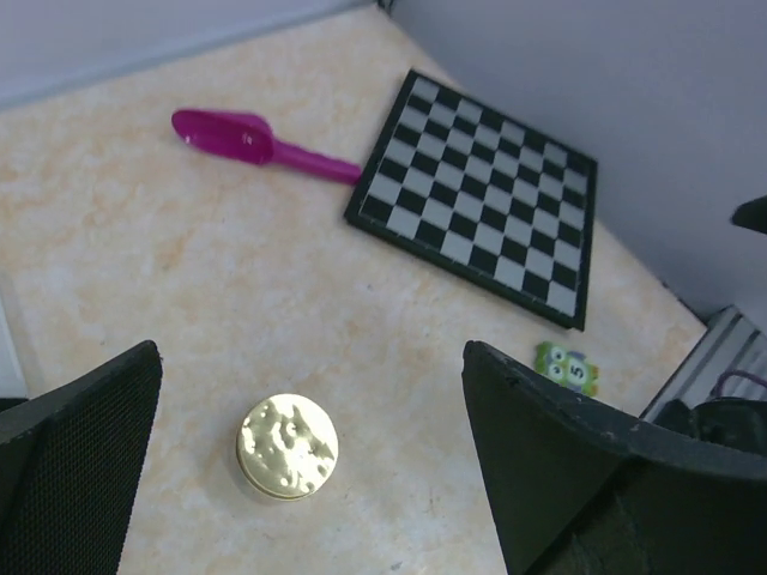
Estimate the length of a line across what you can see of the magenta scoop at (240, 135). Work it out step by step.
Actual size ≈ 20.6 cm
Edges: (172, 119), (343, 160)
Size in the image = √((343 − 172)² + (160 − 119)²) = 176 px
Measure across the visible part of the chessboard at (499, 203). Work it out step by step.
Actual size ≈ 31.6 cm
Edges: (375, 144), (590, 247)
Size in the image = √((590 − 375)² + (247 − 144)²) = 238 px
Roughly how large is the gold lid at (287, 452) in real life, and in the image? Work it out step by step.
Actual size ≈ 8.1 cm
Edges: (287, 394), (287, 498)
Size in the image = 498 − 394 = 104 px
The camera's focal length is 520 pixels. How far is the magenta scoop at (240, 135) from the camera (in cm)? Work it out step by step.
Distance = focal length × actual size ÷ size in the image = 520 × 20.6 ÷ 176 = 60.9 cm
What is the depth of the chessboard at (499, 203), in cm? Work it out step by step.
Distance = focal length × actual size ÷ size in the image = 520 × 31.6 ÷ 238 = 69.0 cm
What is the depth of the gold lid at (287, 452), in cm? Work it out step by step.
Distance = focal length × actual size ÷ size in the image = 520 × 8.1 ÷ 104 = 40.5 cm
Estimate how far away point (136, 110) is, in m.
0.628
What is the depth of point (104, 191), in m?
0.564
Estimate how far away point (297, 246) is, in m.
0.592
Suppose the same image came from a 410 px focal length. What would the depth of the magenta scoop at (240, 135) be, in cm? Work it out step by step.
Distance = focal length × actual size ÷ size in the image = 410 × 20.6 ÷ 176 = 48.0 cm
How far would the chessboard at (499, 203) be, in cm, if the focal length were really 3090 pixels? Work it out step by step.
Distance = focal length × actual size ÷ size in the image = 3090 × 31.6 ÷ 238 = 410.3 cm
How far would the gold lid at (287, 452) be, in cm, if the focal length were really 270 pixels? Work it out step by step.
Distance = focal length × actual size ÷ size in the image = 270 × 8.1 ÷ 104 = 21.0 cm
